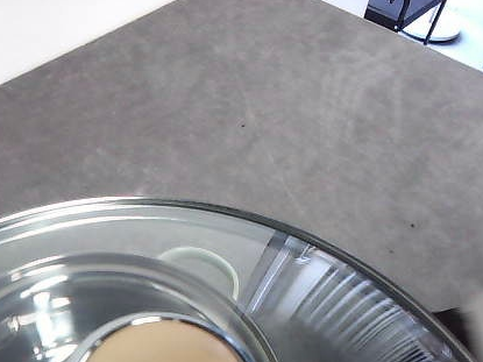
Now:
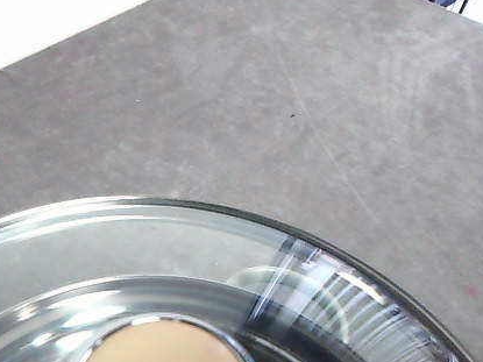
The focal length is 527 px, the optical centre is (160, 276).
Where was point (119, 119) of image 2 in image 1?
[97, 128]
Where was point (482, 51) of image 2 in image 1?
[414, 68]
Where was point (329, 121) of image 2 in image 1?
[274, 130]
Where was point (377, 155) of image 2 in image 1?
[310, 159]
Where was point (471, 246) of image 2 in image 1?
[377, 233]
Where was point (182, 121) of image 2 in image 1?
[150, 130]
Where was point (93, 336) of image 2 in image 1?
moved
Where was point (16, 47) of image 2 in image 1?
[13, 66]
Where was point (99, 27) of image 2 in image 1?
[84, 48]
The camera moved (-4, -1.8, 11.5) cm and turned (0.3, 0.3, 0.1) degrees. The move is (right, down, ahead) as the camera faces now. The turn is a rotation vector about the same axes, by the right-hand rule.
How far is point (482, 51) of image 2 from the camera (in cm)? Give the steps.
Match in image 1: (414, 68)
Lens distortion: small
Without the rotation = (414, 68) rotated by (-0.3, -0.3, -0.1) degrees = (410, 71)
Disparity in x = 410 - 482 = -72 px
Pixels from centre = 410 - 160 = 250 px
Depth = (focal length × move right - pixels from centre × move ahead) / disparity = (527 × (-4) - 250 × 11.5) / (-72) = (-2108 - 2875) / (-72) = -4983 / (-72) = 69.2 cm
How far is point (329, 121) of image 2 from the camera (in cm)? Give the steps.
Match in image 1: (274, 130)
Lens distortion: small
Without the rotation = (274, 130) rotated by (-0.3, -0.3, -0.1) degrees = (271, 133)
Disparity in x = 271 - 329 = -58 px
Pixels from centre = 271 - 160 = 111 px
Depth = (focal length × move right - pixels from centre × move ahead) / disparity = (527 × (-4) - 111 × 11.5) / (-58) = (-2108 - 1276.5) / (-58) = -3384.5 / (-58) = 58.4 cm
